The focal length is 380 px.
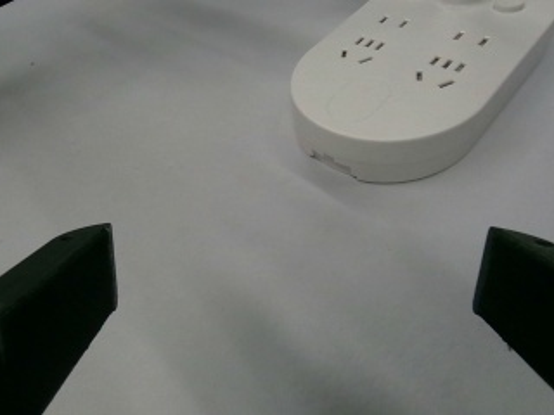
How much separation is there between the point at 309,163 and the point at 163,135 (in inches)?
3.97

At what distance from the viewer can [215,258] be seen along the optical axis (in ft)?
0.594

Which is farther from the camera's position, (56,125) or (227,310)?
(56,125)

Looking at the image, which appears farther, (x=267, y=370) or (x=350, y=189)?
(x=350, y=189)

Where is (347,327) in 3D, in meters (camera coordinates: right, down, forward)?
(0.028, 0.048, 0.152)

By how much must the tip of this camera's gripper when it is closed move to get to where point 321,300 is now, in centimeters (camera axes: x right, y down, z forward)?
(1.6, 3.3, 4.8)

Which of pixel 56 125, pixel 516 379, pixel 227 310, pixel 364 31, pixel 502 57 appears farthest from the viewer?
pixel 56 125

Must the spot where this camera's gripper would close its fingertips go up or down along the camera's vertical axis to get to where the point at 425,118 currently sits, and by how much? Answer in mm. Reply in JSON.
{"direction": "up", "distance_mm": 46}

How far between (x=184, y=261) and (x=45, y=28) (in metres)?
0.353

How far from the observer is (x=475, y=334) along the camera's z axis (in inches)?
5.65

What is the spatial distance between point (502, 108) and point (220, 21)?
22.9cm

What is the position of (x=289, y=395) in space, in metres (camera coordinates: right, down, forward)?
(0.005, 0.070, 0.141)

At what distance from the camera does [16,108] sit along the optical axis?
0.973ft

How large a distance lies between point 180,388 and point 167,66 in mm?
238

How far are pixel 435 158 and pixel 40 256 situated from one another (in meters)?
0.161

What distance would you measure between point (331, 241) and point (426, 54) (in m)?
0.109

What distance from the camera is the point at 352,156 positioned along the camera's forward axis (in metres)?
0.181

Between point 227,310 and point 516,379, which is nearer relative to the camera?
point 516,379

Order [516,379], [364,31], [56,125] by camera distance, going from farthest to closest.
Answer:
[56,125] → [364,31] → [516,379]

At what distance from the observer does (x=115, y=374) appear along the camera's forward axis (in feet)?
0.512

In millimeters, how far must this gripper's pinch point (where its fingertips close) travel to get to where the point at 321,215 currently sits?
75

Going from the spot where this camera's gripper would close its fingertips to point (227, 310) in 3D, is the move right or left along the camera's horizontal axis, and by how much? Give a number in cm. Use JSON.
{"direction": "left", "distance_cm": 2.4}

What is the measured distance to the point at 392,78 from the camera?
0.189 metres

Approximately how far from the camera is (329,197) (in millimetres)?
191

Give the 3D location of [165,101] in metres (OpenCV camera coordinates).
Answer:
(-0.080, -0.076, 0.264)

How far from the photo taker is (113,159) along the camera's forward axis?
23.7 cm

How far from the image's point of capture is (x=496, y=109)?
0.613ft
